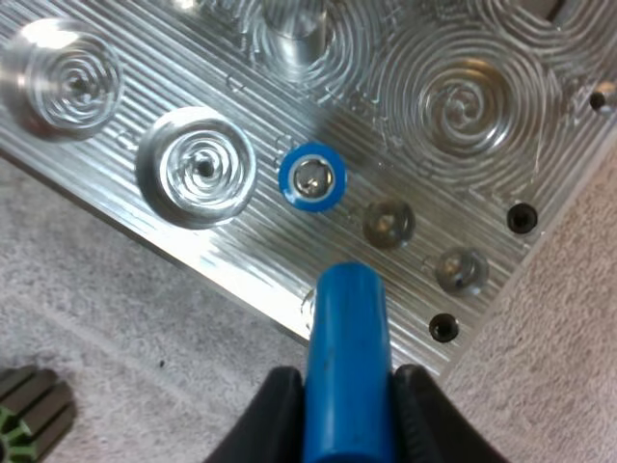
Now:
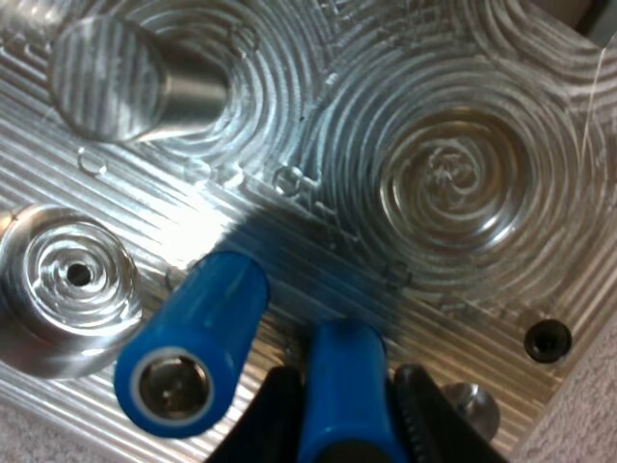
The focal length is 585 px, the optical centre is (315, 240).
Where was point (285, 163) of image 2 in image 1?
[358, 89]
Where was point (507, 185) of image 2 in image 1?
[498, 114]
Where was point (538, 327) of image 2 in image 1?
[515, 209]
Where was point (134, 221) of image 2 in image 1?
[256, 123]
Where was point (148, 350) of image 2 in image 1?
[300, 156]
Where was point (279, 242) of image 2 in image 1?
[349, 142]
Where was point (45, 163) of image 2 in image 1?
[203, 81]
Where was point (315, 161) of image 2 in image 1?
[377, 88]
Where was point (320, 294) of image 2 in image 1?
[373, 179]
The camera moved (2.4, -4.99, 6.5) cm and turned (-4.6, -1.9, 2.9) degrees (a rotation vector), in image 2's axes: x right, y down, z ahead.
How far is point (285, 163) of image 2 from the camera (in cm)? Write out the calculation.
Match in image 1: (358, 89)
Lens distortion: small
With the camera's turn undone = (358, 89) rotated by (4.6, 1.9, -2.9) degrees = (370, 35)
Shift in y = 35 - 163 = -128 px
Pixels from centre = 35 - 240 = -205 px
Depth = (focal length × move down - pixels from centre × move ahead) / shift = (585 × (-4.99) - (-205) × 6.5) / (-128) = (-2919.15 - (-1332.5)) / (-128) = -1586.65 / (-128) = 12.4 cm
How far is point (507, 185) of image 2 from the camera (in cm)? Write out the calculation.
Match in image 1: (498, 114)
Lens distortion: small
With the camera's turn undone = (498, 114) rotated by (4.6, 1.9, -2.9) degrees = (516, 52)
Shift in y = 52 - 185 = -133 px
Pixels from centre = 52 - 240 = -188 px
Depth = (focal length × move down - pixels from centre × move ahead) / shift = (585 × (-4.99) - (-188) × 6.5) / (-133) = (-2919.15 - (-1222)) / (-133) = -1697.15 / (-133) = 12.8 cm
